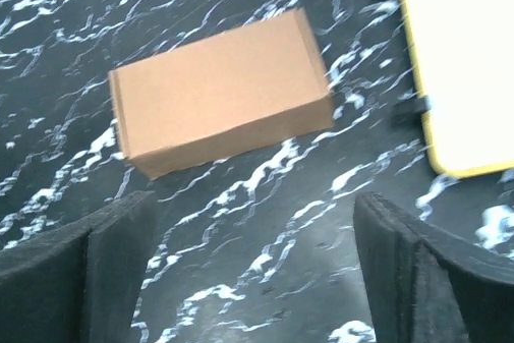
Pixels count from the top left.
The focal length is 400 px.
**how big is the cardboard near (240, 90) lengthwise
A. 8.1 centimetres B. 12.2 centimetres C. 18.3 centimetres D. 27.7 centimetres**
C

**Before I do anything, I need to know how wide the cardboard near (240, 90) is.
A. 6.1 centimetres B. 10.6 centimetres C. 18.6 centimetres**
B

